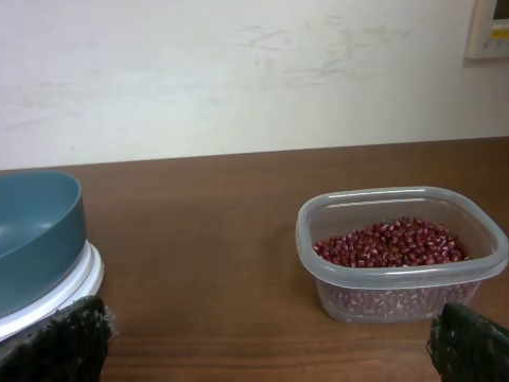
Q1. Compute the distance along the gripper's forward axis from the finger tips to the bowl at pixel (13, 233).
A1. 23.2 cm

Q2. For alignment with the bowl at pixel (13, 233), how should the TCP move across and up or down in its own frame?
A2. 27.5 cm left, 11.8 cm down

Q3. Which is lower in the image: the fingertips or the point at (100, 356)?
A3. the point at (100, 356)

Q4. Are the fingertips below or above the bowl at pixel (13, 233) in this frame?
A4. below

